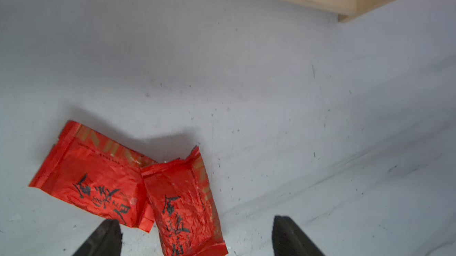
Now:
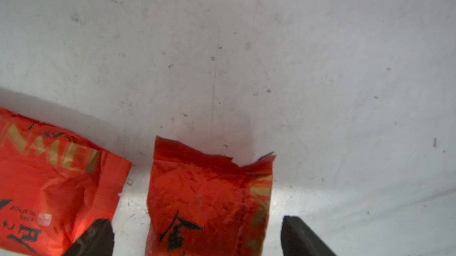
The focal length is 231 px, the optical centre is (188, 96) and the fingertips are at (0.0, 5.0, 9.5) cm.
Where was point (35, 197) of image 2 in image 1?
[132, 188]
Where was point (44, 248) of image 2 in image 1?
[128, 218]
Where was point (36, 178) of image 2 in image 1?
[135, 177]
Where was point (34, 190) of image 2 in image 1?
[132, 184]
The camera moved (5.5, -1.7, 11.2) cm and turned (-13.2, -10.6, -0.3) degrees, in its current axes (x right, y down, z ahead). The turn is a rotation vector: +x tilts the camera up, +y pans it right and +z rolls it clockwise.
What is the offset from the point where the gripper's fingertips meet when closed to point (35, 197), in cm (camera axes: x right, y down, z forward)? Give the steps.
Same point in image 1: (132, 188)
Lens distortion: small
Corrected for the turn = (132, 188) rotated by (13.2, 10.6, 0.3) degrees = (178, 129)
Shift in x = 178 - 35 = 143 px
Pixels from centre = 178 - 188 = -10 px
Depth = (focal length * move right - pixels from centre * move ahead) / shift = (231 * 5.5 - (-10) * 11.2) / 143 = (1270.5 - (-112)) / 143 = 1382.5 / 143 = 9.7 cm
Right of the camera ~ -6.5 cm
Down from the camera ~ 4.0 cm
From the fingertips = (right, down, depth) - fingertips = (-6.5, 4.0, 9.7) - (0.0, 5.0, 9.5) = (-6.5, -1.0, 0.2) cm
Would the fingertips close on that exact spot? no
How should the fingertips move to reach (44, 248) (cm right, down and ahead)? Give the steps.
Same point in image 1: (128, 218)
Lens distortion: small
Corrected for the turn = (128, 218) rotated by (13.2, 10.6, 0.3) degrees = (175, 154)
Shift in x = 175 - 44 = 131 px
Pixels from centre = 175 - 188 = -13 px
Depth = (focal length * move right - pixels from centre * move ahead) / shift = (231 * 5.5 - (-13) * 11.2) / 131 = (1270.5 - (-145.6)) / 131 = 1416.1 / 131 = 10.8 cm
Right of the camera ~ -6.8 cm
Down from the camera ~ 6.7 cm
From the fingertips = (right, down, depth) - fingertips = (-6.8, 6.7, 10.8) - (0.0, 5.0, 9.5) = (-6.8, 1.7, 1.3) cm
Would the fingertips close on that exact spot? no
